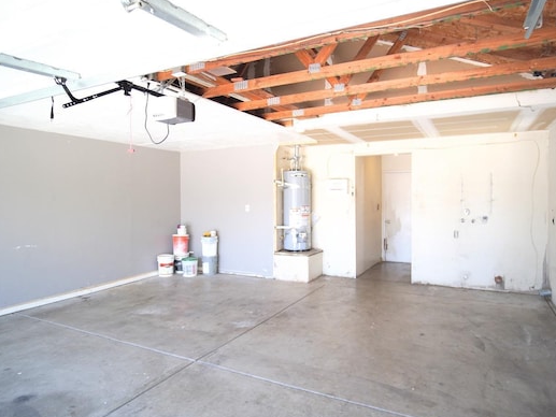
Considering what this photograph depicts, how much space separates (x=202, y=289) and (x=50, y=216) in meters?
2.33

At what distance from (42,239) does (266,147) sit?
140 inches

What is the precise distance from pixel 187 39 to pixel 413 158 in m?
4.52

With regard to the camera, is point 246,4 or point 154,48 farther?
point 154,48

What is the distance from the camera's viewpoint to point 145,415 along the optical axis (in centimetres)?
231

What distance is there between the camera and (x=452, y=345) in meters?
3.28

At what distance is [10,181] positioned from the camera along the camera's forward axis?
4479 mm

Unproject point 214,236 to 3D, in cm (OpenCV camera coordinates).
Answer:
(-116, 52, 648)

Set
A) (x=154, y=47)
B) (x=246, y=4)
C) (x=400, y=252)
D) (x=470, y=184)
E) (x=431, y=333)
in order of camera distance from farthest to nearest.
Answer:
(x=400, y=252)
(x=470, y=184)
(x=431, y=333)
(x=154, y=47)
(x=246, y=4)

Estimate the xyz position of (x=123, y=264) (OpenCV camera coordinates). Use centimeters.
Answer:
(-254, 93, 586)

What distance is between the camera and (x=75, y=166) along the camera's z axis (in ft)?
17.0

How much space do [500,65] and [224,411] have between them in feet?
10.9

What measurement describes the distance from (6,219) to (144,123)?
2.09 meters

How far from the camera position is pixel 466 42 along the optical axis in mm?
2452

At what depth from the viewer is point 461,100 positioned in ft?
12.1

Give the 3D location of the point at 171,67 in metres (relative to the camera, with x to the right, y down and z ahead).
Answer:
(-0.68, -0.91, 2.28)

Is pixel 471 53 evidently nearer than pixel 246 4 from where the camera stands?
No

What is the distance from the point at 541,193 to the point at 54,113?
6299 mm

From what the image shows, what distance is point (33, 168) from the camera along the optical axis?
4.72 m

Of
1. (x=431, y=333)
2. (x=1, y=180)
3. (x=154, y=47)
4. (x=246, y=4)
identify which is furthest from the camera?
(x=1, y=180)

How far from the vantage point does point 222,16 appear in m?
1.83

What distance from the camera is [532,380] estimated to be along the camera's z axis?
8.59ft

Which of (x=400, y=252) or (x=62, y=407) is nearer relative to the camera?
(x=62, y=407)
